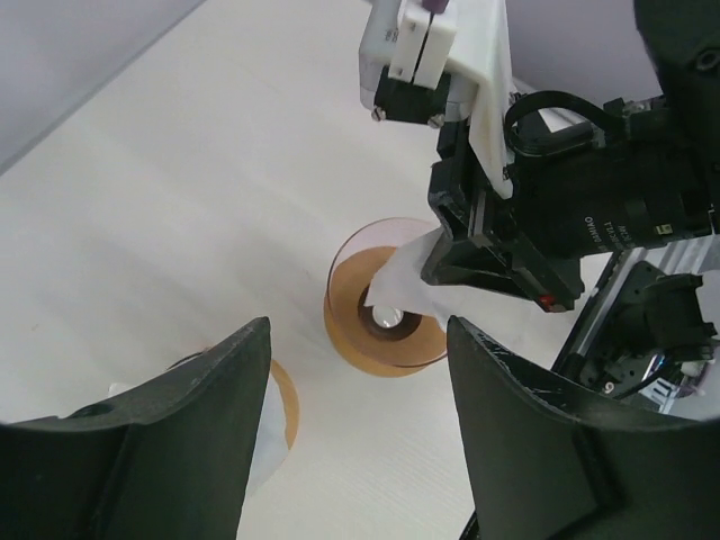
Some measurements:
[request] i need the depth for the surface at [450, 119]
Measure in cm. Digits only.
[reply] 15.5
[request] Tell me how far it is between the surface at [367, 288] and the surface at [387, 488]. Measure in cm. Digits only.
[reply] 23.7
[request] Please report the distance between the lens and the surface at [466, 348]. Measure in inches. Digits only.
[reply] 4.9
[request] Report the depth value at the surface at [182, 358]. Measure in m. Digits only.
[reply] 0.500
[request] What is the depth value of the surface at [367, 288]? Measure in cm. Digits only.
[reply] 39.9
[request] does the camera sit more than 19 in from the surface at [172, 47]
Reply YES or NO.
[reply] YES
